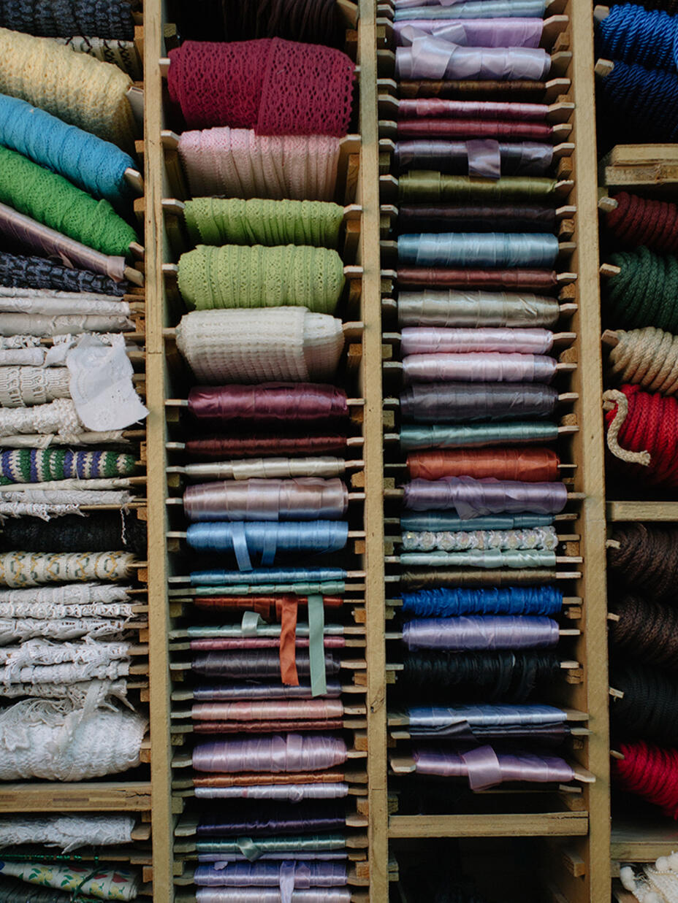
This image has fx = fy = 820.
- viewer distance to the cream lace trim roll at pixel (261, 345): 87 centimeters
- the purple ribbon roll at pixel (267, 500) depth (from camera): 88 centimeters
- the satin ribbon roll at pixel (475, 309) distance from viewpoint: 91 centimeters
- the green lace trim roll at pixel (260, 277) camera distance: 88 centimeters
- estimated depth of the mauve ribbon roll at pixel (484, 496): 89 centimeters
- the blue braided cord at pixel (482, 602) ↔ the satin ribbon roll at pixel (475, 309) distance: 32 centimeters
